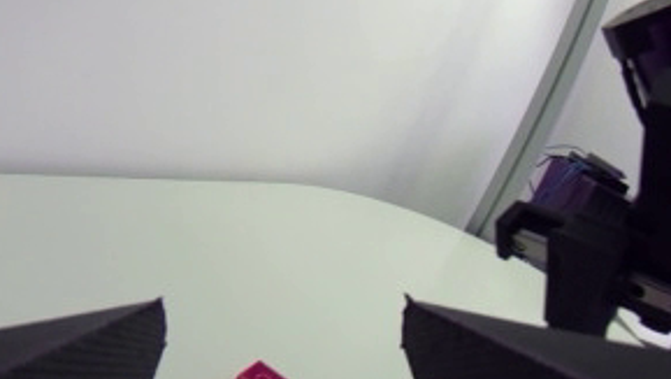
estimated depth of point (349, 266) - 68.8 cm
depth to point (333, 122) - 90.8 cm
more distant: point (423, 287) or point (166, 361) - Point (423, 287)
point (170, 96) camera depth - 65.4 cm
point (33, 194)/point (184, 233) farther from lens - Point (184, 233)
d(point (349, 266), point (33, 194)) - 40.1 cm
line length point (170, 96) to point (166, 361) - 38.2 cm
